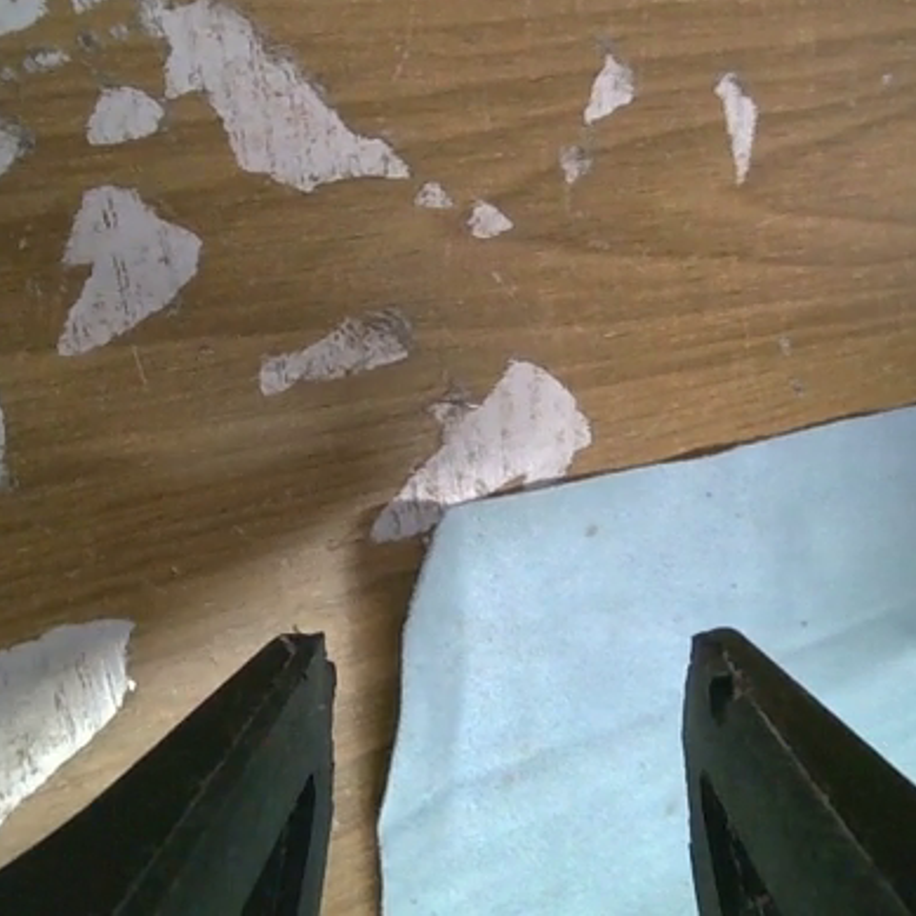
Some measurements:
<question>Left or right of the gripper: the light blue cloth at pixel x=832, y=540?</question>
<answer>right</answer>
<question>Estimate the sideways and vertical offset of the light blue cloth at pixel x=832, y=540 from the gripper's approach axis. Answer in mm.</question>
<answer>right by 57 mm, then down by 27 mm</answer>
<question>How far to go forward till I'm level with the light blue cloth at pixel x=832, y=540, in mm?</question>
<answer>approximately 62 mm</answer>
